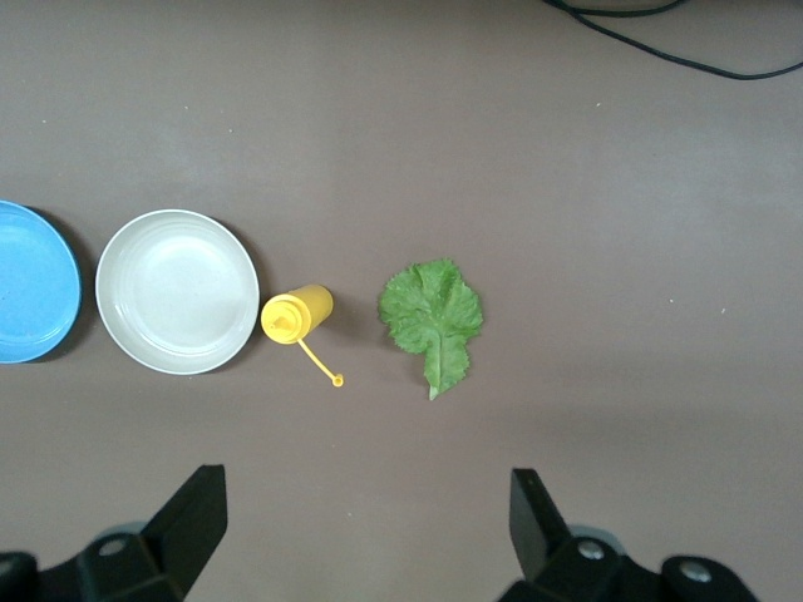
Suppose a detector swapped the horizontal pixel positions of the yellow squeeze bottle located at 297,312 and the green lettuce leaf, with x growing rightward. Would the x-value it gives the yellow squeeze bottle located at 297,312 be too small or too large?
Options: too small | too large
too large
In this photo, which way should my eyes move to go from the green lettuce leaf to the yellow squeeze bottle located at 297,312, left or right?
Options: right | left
left
